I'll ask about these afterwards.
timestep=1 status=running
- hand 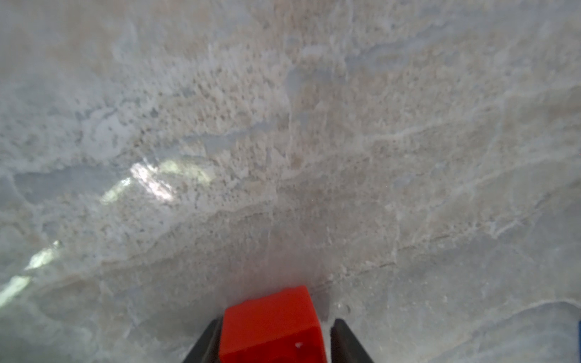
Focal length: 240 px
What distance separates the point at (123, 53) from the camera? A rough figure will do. 68 millimeters or so.
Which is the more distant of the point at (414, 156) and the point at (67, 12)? The point at (414, 156) is deeper.
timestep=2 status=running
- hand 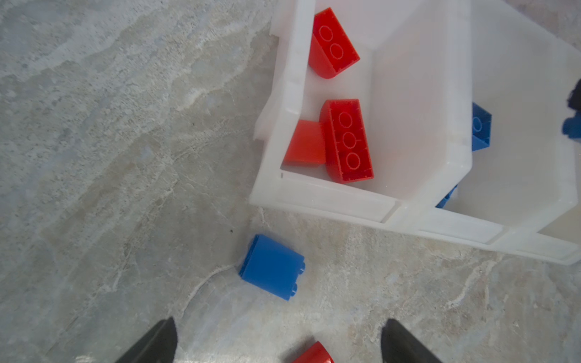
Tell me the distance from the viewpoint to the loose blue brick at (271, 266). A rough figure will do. It's roughly 165 millimeters from the lens.
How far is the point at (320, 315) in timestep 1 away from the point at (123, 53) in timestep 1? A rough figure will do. The distance is about 111 millimeters.
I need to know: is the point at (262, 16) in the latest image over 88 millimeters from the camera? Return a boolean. True
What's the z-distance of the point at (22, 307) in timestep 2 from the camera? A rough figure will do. I'd estimate 124 millimeters.
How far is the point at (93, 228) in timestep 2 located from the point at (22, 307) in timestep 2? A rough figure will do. 51 millimeters
